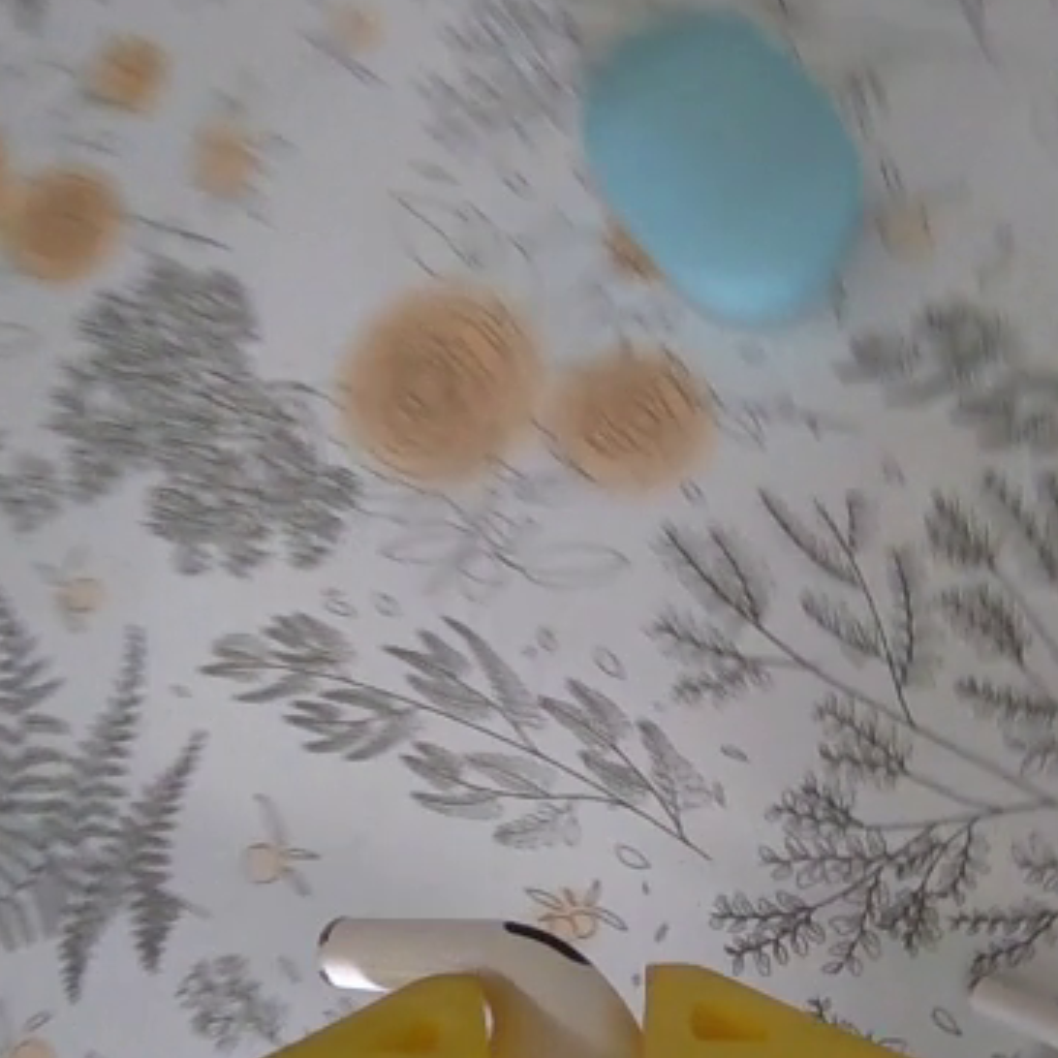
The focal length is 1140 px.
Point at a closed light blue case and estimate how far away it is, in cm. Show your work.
Position in the image: (722, 167)
Endpoints: (623, 38), (833, 290)
Apparent span = √((833 − 623)² + (290 − 38)²) = 328 px
Actual span ≈ 6.2 cm
Depth = focal length × actual span / apparent span = 1140 × 6.2 / 328 = 21.5 cm
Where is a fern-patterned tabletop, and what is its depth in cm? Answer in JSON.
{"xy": [45, 635], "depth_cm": 25.1}
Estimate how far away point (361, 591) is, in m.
0.235
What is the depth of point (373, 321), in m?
0.244
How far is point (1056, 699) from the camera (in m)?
0.200
